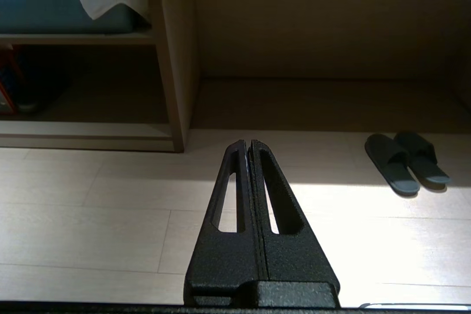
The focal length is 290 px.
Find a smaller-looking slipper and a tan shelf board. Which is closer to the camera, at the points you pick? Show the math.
Smaller-looking slipper: pixel (389, 156), depth ≈ 95.6 cm
Tan shelf board: pixel (141, 37), depth ≈ 75.7 cm
Compare the depths: 75.7 < 95.6
Closer: tan shelf board
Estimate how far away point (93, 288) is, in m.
0.726
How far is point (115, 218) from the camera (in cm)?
86.5
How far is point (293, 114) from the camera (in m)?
1.189
